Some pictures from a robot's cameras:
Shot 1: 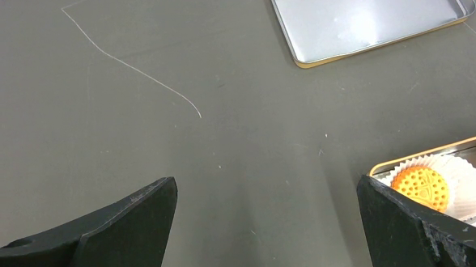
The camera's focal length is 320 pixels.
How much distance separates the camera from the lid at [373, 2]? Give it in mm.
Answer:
343 mm
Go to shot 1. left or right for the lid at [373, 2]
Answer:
right
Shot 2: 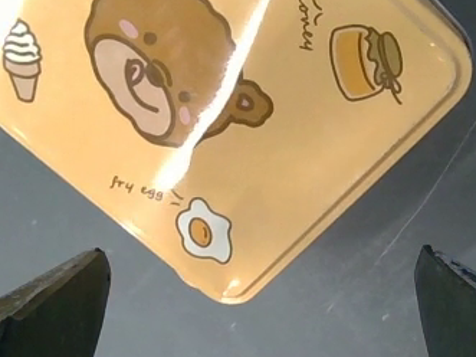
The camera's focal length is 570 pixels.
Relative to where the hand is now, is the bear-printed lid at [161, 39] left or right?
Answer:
left
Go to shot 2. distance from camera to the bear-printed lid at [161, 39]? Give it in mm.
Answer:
160 mm
